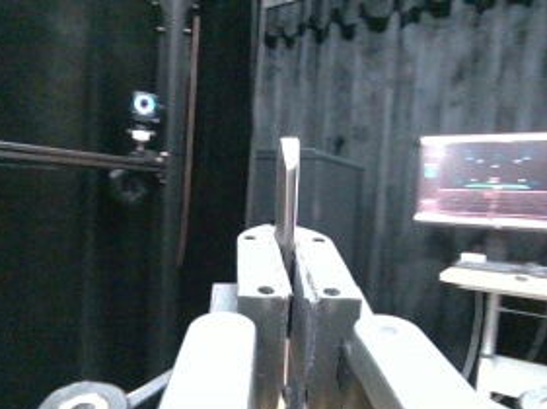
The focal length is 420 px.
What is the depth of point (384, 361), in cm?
6.3
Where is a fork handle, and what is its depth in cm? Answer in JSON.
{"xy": [287, 191], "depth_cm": 9.3}
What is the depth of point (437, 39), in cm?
187.7
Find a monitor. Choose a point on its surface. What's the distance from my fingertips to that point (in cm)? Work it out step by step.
Where the fingertips would meet: at (278, 258), depth ≈ 11.2 cm
Monitor: at (514, 180), depth ≈ 156.7 cm
Forward = object depth − fingertip depth = 156.7 − 11.2 = 145.5 cm
Right of the fingertips ≈ 99.8 cm
Down from the fingertips ≈ -20.5 cm
Distance = √(forward² + right² + down²) = √(145.5² + 99.8² + (-20.5)²) = 177.6 cm
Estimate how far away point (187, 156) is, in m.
1.546
